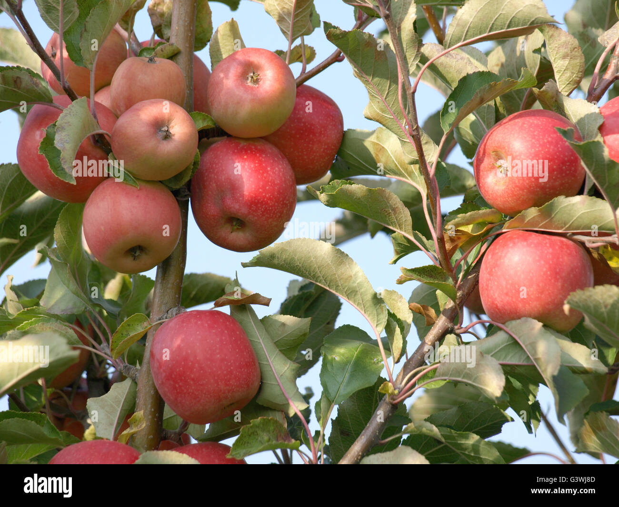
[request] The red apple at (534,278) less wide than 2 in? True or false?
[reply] false
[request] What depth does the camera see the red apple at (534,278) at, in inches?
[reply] 25.2
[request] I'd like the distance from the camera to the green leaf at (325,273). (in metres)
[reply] 0.688
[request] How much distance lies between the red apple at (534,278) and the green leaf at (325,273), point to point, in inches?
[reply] 5.6
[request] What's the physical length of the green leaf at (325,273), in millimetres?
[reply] 92
